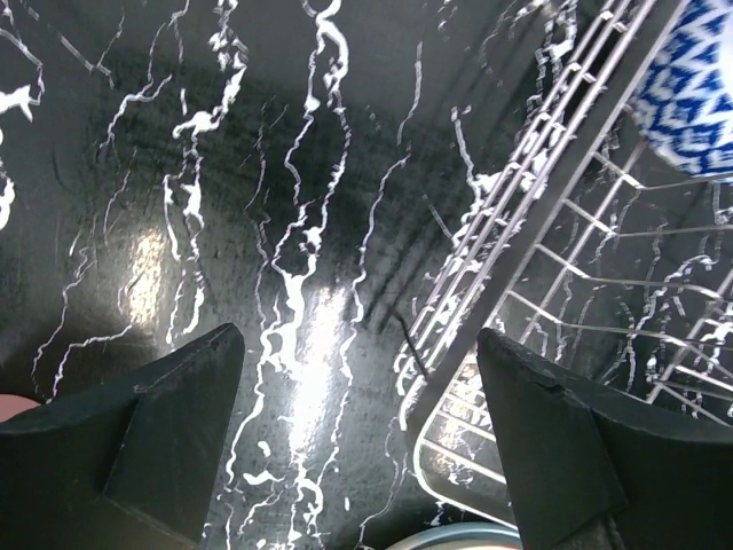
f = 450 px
How far do I need to slide sideways to line up with the dish rack at pixel <568, 262>?
Options: 5.2 inches to the left | 5.2 inches to the right
-> 5.2 inches to the right
How far does the hand have to reach forward to get level with the dish rack at pixel <568, 262>?
Options: 2.9 inches | 6.8 inches | 10.4 inches | 4.5 inches
-> 4.5 inches
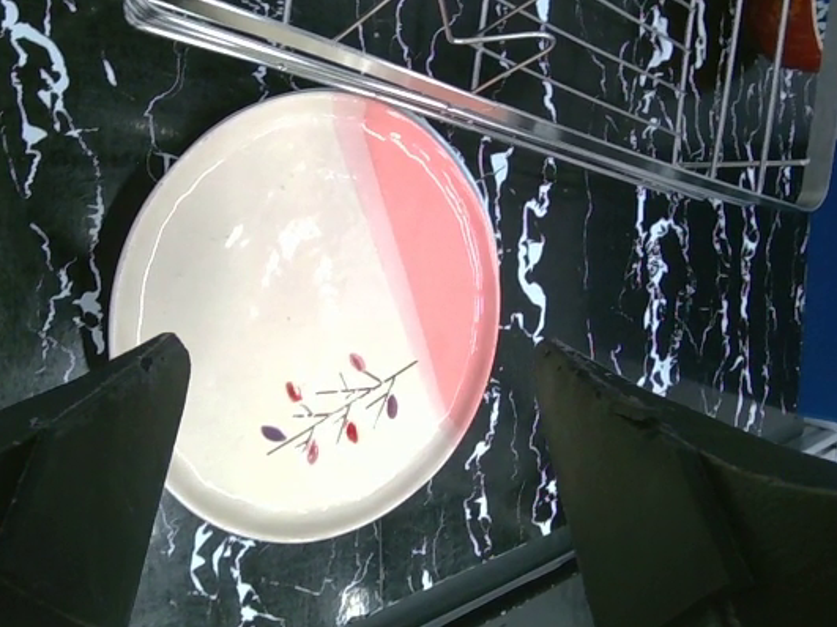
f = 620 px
How far do I need to slide sideways to line up with the dish rack at pixel <552, 22>?
Options: 4.5 inches to the left | 4.5 inches to the right
-> 4.5 inches to the right
How far does the hand have to reach forward to get level with the dish rack at pixel <552, 22>?
Options: 5.8 inches | 11.4 inches
-> 11.4 inches
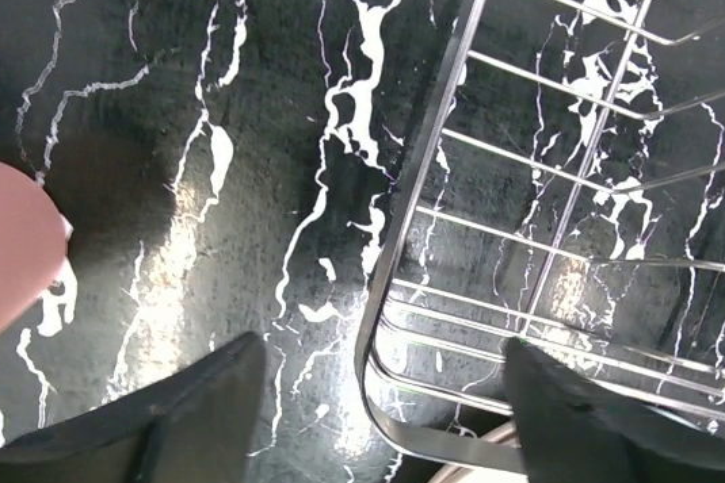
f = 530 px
How far do I need to slide sideways to line up with the dish rack at pixel <695, 391>?
Options: 6.4 inches to the left | 6.4 inches to the right
-> 6.4 inches to the right
How far does the hand have to reach forward to get level with the dish rack at pixel <695, 391>?
Options: 2.1 inches | 0.6 inches | 4.1 inches | 1.1 inches
-> 2.1 inches
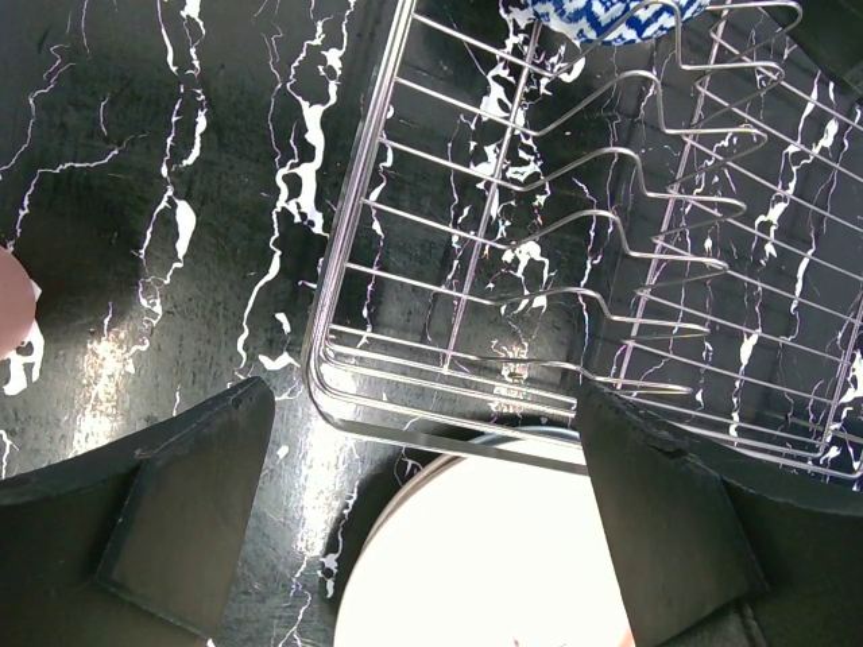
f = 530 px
How far do I need to slide sideways to line up with the blue-white patterned bowl at pixel <642, 26>?
Options: 3.7 inches to the left | 3.7 inches to the right
-> 3.7 inches to the right
How far does the hand have to reach forward to get level with the dish rack at pixel <399, 380>?
Options: 3.3 inches | 5.8 inches
-> 3.3 inches
